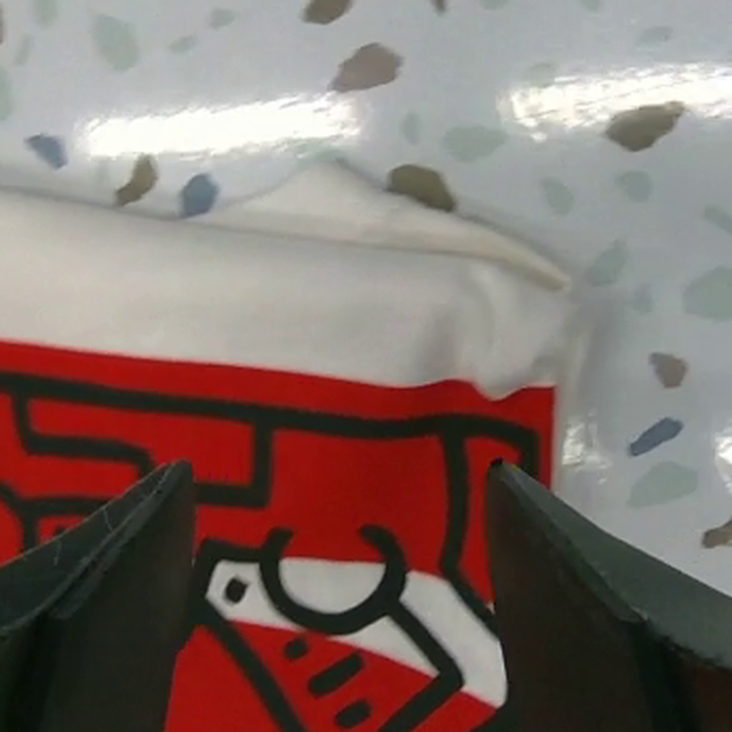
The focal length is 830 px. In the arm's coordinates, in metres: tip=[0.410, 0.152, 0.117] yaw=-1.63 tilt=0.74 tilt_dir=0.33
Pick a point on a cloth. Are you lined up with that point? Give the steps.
Cloth: at (330, 340)
Going straight down, the gripper lands at: (437, 392)
Error right in the image ~ -0.030 m
Error up in the image ~ 0.013 m
Image right, in the arm's axes = (cos(yaw), sin(yaw)) = (cos(-1.63), sin(-1.63)) = (-0.059, -0.998)
Image up, in the arm's axes = (-sin(yaw), cos(yaw)) = (0.998, -0.059)
Move = error right * image right + error up * image up = -0.030 * (-0.059, -0.998) + 0.013 * (0.998, -0.059) = (0.015, 0.029) m
Target = tip + move = (0.410, 0.152) + (0.015, 0.029) = (0.425, 0.181) m
Length of the move = sqrt(0.015**2 + 0.029**2) = 0.033 m
Lined up (within 0.02 m)? 0.033 >= 0.02, so no
